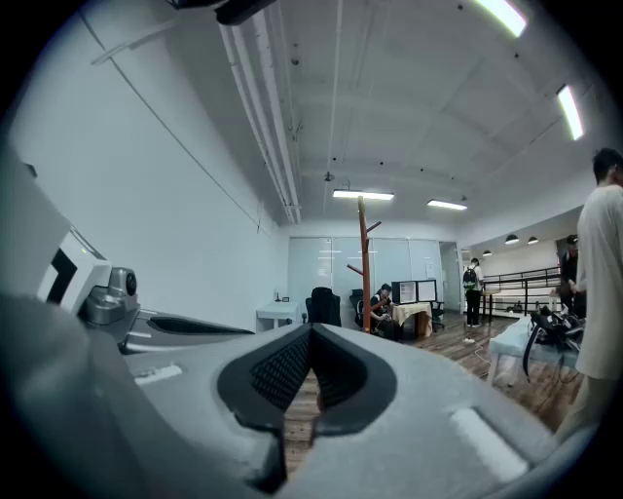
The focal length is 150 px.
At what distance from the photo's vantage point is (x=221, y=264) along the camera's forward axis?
1359mm

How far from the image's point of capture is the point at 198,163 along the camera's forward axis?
92.8cm

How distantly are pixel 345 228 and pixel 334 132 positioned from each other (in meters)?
2.186

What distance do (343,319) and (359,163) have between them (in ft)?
11.665

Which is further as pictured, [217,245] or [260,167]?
[260,167]

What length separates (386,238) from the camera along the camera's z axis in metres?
3.625

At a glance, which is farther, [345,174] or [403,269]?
[403,269]

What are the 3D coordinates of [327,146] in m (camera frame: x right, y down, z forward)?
(0.281, -1.998, 2.465)

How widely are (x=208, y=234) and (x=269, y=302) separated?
2023 millimetres

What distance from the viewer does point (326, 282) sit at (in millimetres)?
3402

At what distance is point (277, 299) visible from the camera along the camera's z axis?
3187 millimetres

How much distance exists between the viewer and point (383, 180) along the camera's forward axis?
3.134 metres

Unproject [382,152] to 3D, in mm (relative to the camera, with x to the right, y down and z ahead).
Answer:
(1390, -1974, 2467)

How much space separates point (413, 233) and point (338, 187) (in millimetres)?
2469

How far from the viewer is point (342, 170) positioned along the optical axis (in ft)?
9.331

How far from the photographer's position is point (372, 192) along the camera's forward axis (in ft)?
8.233

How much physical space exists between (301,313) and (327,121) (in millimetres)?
3799

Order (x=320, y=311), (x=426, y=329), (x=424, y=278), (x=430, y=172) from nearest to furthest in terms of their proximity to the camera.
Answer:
(x=320, y=311)
(x=426, y=329)
(x=430, y=172)
(x=424, y=278)

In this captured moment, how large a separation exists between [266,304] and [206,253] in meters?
1.777

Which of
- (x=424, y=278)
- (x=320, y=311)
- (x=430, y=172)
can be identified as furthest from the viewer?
(x=424, y=278)

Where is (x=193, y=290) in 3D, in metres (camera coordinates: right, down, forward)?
(-0.947, 0.318, 0.951)

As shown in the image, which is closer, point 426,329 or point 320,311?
point 320,311

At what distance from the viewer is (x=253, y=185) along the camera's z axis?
203.8cm
